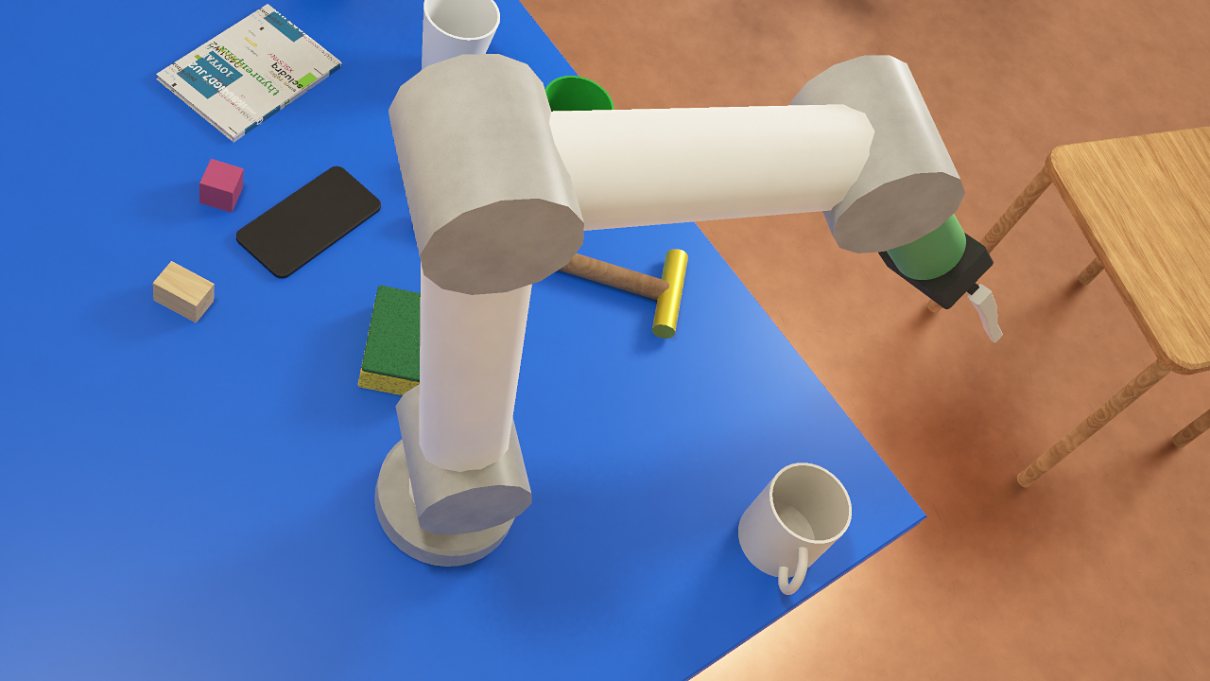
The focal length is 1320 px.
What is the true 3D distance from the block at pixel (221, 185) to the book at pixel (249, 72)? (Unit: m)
Approximately 0.19 meters

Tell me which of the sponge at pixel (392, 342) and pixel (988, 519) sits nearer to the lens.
The sponge at pixel (392, 342)

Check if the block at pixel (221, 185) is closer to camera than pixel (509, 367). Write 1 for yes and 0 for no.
0

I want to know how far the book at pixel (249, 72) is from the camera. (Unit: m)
Approximately 1.54 meters

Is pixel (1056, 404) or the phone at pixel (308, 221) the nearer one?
The phone at pixel (308, 221)

